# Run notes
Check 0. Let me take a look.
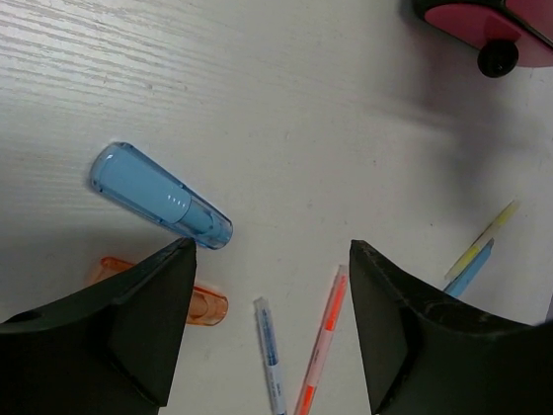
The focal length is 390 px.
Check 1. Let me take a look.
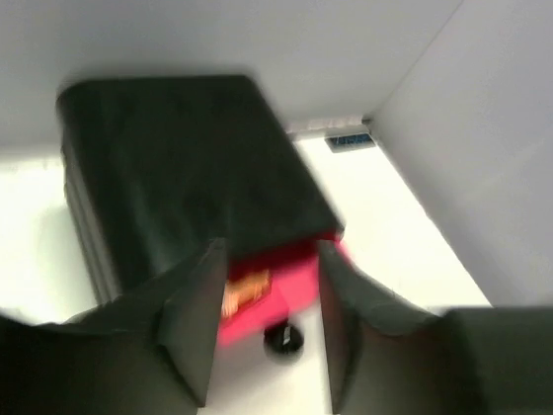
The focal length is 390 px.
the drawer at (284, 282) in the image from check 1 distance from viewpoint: 13 in
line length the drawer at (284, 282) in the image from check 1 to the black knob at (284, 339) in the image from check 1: 2 in
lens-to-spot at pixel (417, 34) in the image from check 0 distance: 12 in
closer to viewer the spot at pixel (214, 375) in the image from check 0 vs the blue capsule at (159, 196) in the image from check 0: The blue capsule at (159, 196) in the image from check 0
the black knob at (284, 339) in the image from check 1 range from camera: 11 in
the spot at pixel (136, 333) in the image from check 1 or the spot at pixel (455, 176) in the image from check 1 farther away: The spot at pixel (455, 176) in the image from check 1
